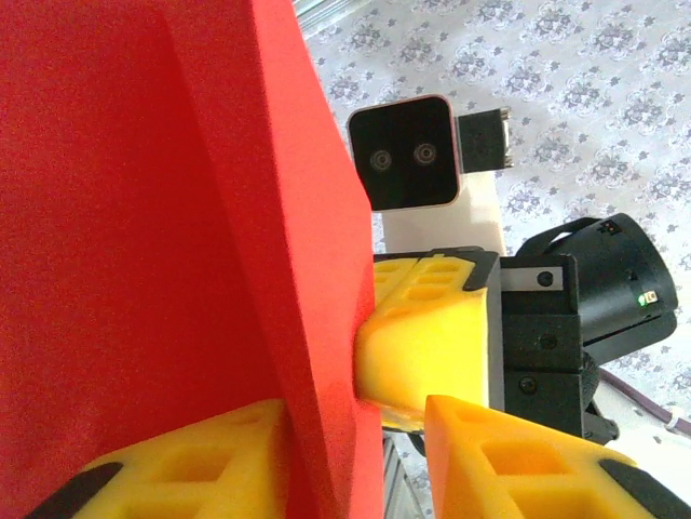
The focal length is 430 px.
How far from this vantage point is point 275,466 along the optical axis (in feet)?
0.246

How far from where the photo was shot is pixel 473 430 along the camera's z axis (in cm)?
7.2

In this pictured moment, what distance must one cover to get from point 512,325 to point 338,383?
0.327 ft

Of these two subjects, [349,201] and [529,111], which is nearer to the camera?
[349,201]

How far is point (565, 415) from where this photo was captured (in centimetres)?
14.6

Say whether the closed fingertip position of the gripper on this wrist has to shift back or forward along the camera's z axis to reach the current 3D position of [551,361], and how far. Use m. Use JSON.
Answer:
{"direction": "forward", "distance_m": 0.059}

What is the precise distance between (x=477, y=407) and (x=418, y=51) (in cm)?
68.0

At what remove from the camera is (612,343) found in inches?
9.02

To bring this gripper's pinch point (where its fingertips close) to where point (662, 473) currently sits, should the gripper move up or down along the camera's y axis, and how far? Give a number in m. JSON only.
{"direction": "down", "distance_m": 0.105}

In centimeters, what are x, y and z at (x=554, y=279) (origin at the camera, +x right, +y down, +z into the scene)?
(7.7, 0.7, 16.0)

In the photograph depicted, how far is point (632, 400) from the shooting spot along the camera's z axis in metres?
0.293

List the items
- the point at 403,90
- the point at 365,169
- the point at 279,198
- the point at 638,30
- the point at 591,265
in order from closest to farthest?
the point at 279,198, the point at 365,169, the point at 591,265, the point at 638,30, the point at 403,90

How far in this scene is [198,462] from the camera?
7.1cm

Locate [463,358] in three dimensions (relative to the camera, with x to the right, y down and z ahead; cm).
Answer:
(2.7, 2.3, 10.1)

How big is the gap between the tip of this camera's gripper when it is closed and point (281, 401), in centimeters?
1.8

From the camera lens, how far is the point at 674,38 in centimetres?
52.0

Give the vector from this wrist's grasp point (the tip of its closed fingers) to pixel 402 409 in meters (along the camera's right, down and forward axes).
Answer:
(0.010, -0.002, 0.002)

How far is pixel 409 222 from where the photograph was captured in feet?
0.624

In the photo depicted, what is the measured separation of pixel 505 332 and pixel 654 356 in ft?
1.671

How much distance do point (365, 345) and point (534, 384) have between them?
8.8cm

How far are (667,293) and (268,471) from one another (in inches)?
8.42

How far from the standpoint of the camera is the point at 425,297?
4.52 inches

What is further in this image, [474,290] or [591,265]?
[591,265]

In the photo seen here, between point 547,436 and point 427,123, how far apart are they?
12.1cm

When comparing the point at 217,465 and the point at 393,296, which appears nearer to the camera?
the point at 217,465

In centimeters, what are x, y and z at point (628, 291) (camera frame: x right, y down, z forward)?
(13.5, 1.5, 20.4)

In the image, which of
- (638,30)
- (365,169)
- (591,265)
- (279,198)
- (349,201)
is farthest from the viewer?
(638,30)
